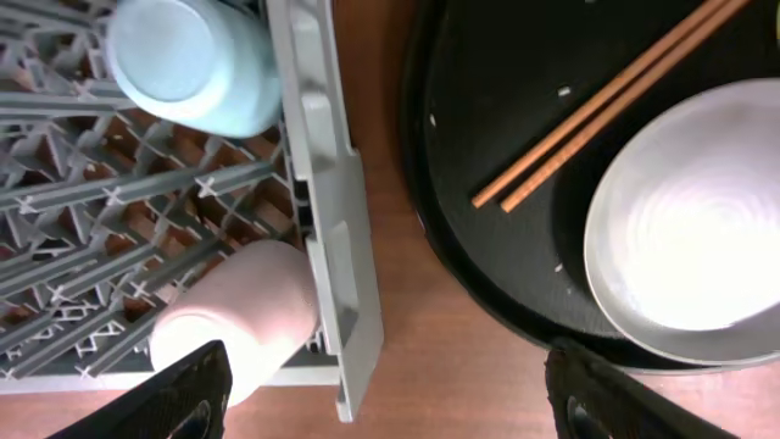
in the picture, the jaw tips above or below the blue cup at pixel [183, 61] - Below
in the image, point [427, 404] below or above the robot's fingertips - Below
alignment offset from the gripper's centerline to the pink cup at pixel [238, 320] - 7 cm left; 5 cm down
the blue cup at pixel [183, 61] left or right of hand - Left
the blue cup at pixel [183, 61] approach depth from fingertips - 11 cm
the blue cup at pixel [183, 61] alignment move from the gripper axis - 9 cm left; 6 cm up
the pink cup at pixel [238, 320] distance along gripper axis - 7 cm
